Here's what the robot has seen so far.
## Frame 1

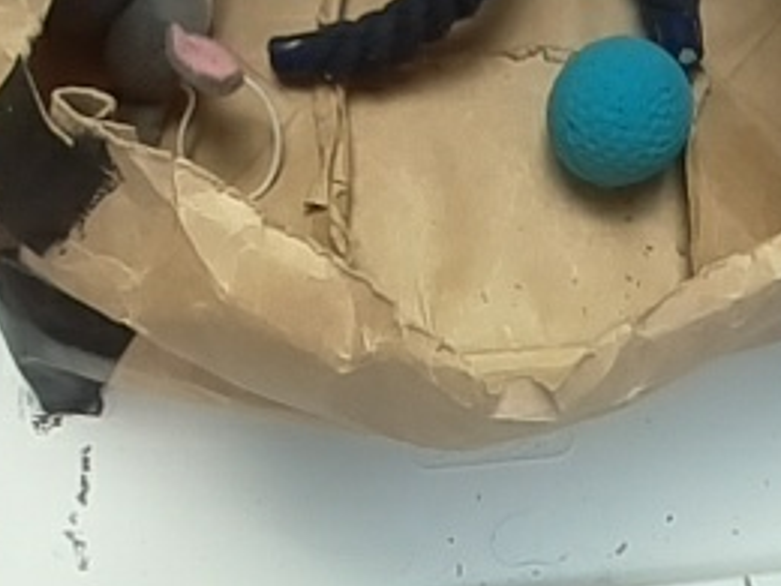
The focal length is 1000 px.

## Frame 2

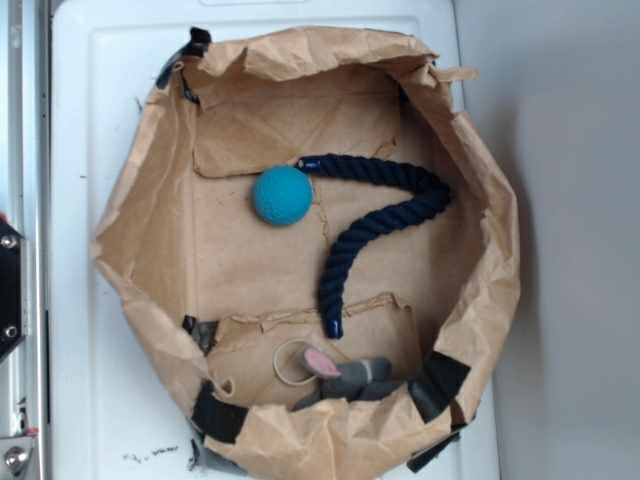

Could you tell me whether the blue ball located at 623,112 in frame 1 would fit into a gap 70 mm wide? yes
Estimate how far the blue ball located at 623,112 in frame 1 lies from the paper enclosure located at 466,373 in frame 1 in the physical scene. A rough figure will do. ~136 mm
